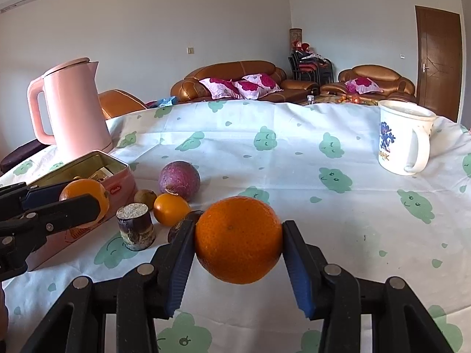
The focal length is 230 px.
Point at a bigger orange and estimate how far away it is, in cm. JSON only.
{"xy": [239, 236], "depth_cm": 10.1}
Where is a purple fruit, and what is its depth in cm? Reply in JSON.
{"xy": [180, 177], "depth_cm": 25.0}
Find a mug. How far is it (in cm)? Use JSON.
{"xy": [404, 122], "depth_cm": 24.2}
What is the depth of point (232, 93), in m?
2.518
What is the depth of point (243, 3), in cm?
304.8
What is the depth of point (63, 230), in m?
0.104
